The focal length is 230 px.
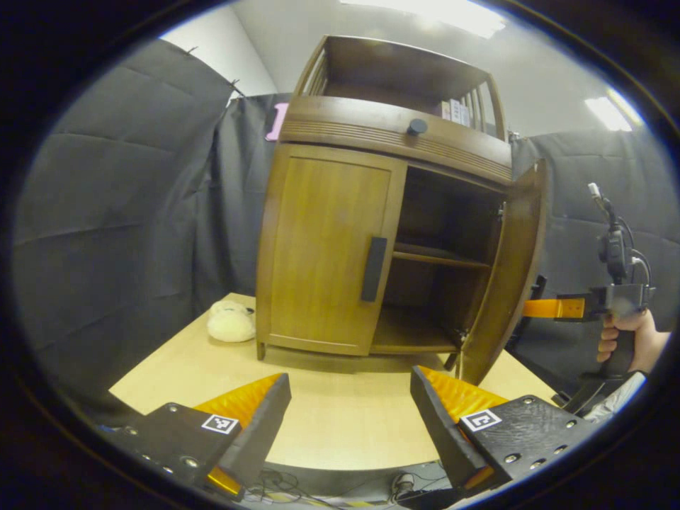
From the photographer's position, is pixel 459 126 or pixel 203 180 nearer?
pixel 459 126

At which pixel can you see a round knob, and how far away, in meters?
[416, 127], 0.412 meters

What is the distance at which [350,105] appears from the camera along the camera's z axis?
0.421m

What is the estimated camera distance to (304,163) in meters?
0.421

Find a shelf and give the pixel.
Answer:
(438, 256)

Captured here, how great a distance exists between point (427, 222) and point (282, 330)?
2.381 ft

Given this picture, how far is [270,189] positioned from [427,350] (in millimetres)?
605

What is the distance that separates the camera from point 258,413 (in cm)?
8.3

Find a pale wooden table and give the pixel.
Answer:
(329,417)

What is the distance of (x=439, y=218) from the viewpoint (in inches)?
34.62

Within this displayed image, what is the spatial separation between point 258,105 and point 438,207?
133.3 centimetres

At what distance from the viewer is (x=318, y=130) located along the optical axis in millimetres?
427

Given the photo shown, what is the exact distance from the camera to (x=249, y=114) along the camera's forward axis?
1117 millimetres

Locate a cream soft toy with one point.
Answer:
[230, 323]

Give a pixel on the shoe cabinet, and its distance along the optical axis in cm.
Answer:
(385, 213), 46.1 cm

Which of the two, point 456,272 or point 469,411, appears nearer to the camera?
point 469,411

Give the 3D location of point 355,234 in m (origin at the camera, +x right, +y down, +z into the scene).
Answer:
(0.033, -0.049, 0.462)

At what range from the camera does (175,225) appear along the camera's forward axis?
0.907 metres

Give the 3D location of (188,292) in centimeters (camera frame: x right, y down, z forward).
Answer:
(-84.4, 23.2, 104.5)

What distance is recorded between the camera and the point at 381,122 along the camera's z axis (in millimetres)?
436

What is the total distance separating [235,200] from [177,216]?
1.143 feet

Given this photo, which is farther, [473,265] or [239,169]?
[239,169]
